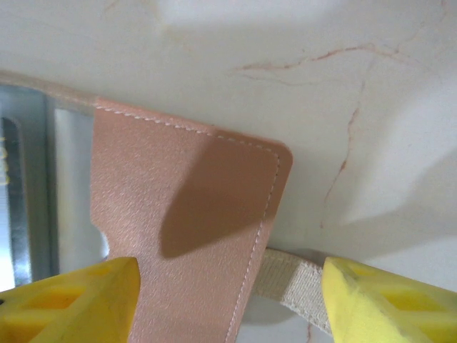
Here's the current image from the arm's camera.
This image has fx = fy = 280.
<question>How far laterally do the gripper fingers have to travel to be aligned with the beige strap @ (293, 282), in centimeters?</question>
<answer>Right 2.4 centimeters</answer>
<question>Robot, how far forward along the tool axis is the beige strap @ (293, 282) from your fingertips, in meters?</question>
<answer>0.008 meters</answer>
